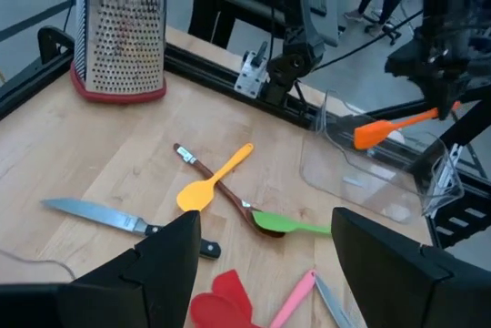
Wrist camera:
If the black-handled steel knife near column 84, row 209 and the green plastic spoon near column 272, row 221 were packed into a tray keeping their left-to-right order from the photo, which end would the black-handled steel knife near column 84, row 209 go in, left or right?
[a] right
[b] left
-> b
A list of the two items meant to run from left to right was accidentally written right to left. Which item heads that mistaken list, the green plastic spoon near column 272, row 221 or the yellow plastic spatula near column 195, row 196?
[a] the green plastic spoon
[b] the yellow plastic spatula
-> a
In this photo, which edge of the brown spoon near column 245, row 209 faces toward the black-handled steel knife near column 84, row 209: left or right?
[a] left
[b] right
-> a
